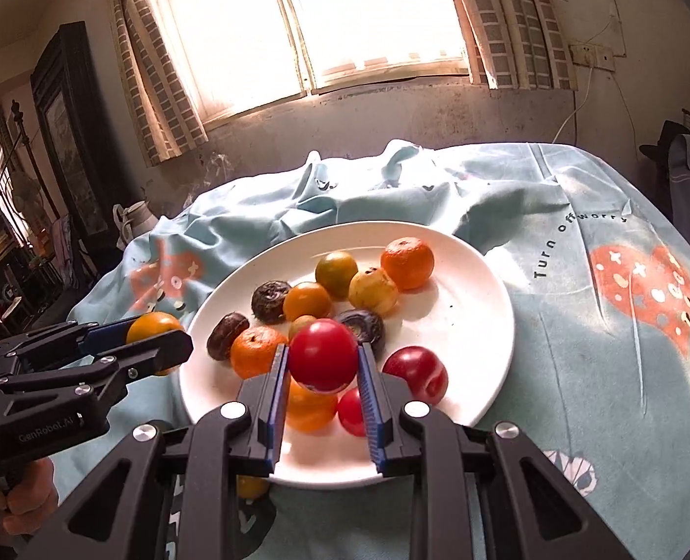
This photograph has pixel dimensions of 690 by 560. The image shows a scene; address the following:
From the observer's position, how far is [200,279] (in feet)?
1.135

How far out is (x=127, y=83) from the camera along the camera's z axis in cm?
74.0

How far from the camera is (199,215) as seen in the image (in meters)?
0.498

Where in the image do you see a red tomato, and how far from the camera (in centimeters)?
(324, 357), 10.8 centimeters

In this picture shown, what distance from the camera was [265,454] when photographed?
6.1 cm

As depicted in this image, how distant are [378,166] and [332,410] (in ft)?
1.411

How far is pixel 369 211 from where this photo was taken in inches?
13.38

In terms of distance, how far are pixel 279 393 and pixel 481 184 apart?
1.104 ft

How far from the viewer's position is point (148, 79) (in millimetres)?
798

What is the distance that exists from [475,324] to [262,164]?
3.642 ft

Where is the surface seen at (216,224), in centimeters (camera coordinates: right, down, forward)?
(-17.8, -7.8, 39.1)

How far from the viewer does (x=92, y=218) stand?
49.08 inches

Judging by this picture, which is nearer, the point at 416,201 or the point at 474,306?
the point at 474,306

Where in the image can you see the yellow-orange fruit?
(153, 325)

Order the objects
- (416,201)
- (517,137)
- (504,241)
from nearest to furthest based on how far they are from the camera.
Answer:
1. (504,241)
2. (416,201)
3. (517,137)

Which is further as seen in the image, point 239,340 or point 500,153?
point 500,153

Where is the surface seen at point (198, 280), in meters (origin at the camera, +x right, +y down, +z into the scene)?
(-0.181, 0.000, 0.346)

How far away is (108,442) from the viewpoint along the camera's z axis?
7.28 inches

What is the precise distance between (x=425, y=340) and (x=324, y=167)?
1.383 ft

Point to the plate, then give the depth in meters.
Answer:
(477, 310), 0.212 meters
